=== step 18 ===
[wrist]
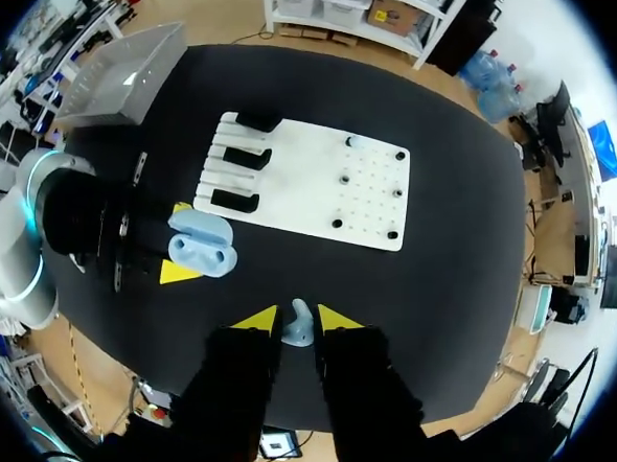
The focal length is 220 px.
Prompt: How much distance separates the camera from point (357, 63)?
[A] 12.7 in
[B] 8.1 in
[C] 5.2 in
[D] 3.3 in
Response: A

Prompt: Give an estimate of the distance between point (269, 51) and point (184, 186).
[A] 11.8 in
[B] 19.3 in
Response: A

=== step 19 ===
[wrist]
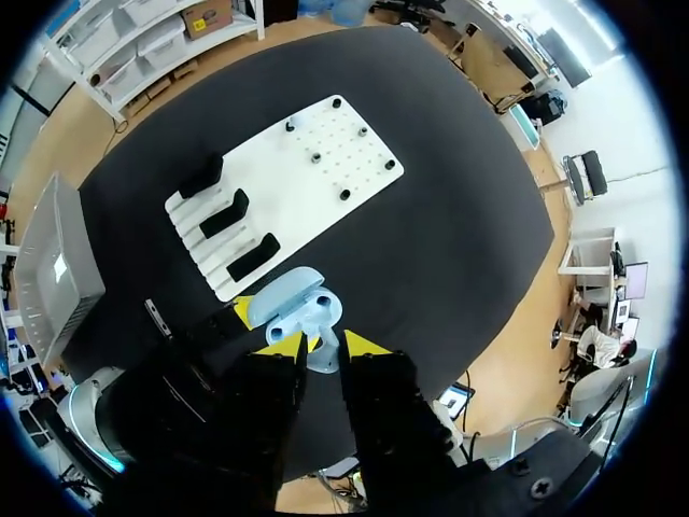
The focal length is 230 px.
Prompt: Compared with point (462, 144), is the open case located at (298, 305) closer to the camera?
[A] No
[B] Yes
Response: B

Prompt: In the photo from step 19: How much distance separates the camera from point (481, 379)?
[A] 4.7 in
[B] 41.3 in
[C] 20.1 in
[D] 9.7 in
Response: B

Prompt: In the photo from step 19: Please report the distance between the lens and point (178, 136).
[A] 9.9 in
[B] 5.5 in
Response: A

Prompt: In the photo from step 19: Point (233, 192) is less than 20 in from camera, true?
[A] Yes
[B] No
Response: A

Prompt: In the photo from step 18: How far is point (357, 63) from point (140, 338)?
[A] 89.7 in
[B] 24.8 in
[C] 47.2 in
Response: B

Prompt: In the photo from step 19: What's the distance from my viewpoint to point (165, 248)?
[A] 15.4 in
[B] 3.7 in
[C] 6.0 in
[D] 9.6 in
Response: D

